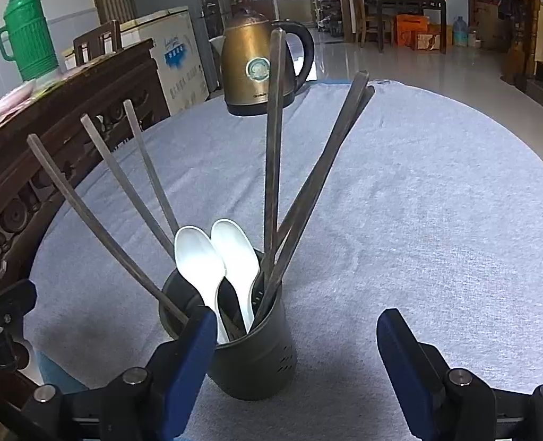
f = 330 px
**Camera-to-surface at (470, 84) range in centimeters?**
226.9 cm.

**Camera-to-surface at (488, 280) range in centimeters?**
26.1 cm.

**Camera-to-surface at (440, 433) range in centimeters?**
5.7 cm.

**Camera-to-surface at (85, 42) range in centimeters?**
118.6 cm.

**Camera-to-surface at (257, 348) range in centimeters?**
17.6 cm.

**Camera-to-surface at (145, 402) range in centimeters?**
6.8 cm.

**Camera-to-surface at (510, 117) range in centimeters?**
174.9 cm.

